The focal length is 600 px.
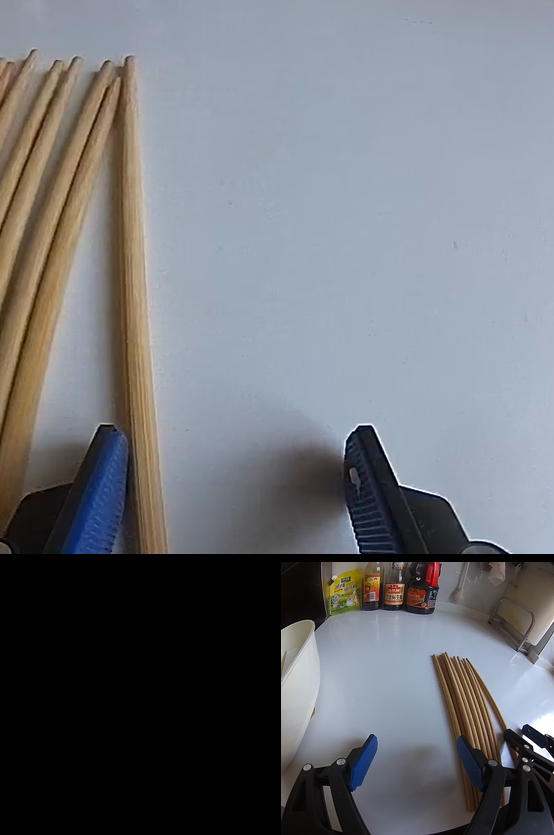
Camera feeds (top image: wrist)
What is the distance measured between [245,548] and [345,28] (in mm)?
210

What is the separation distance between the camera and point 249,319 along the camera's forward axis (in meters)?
0.150

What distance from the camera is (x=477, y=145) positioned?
0.651ft

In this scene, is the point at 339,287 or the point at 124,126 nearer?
the point at 339,287

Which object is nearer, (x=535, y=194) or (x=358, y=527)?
(x=358, y=527)

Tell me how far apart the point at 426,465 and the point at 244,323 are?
0.057m

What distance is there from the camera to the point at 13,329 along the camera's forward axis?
138 mm

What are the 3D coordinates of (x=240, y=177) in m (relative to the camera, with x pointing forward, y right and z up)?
(0.181, -0.011, 0.031)

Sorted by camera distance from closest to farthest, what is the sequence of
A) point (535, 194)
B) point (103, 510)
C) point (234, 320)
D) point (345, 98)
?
point (103, 510)
point (234, 320)
point (535, 194)
point (345, 98)

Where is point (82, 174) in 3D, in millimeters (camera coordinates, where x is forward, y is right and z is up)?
(172, -59, 32)

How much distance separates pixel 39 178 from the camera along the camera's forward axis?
171mm

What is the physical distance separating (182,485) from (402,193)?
10.9cm

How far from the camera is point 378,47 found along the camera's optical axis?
0.233 meters

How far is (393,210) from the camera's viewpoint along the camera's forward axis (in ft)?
0.576

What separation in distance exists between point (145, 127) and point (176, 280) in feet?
0.217

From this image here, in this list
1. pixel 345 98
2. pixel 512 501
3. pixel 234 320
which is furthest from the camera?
pixel 345 98

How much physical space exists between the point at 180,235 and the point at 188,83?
7.5 centimetres

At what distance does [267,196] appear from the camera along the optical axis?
17.6cm

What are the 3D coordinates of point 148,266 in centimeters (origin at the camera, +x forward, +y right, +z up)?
(15.8, -3.5, 0.3)

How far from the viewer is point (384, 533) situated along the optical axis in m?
0.087

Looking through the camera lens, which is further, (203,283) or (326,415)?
(203,283)

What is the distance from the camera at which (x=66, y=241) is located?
156 mm

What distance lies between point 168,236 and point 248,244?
0.89 inches
